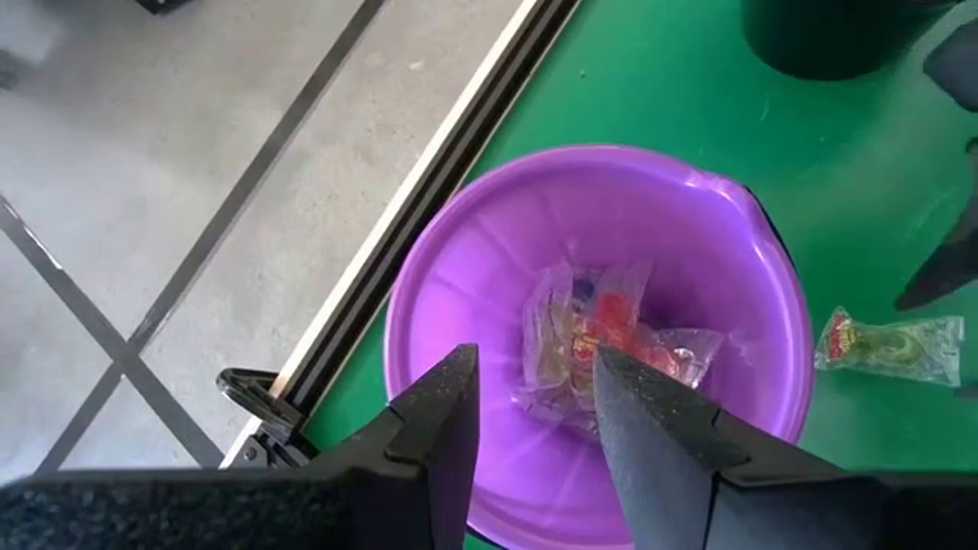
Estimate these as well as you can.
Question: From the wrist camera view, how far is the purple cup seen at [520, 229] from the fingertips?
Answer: 15.2 cm

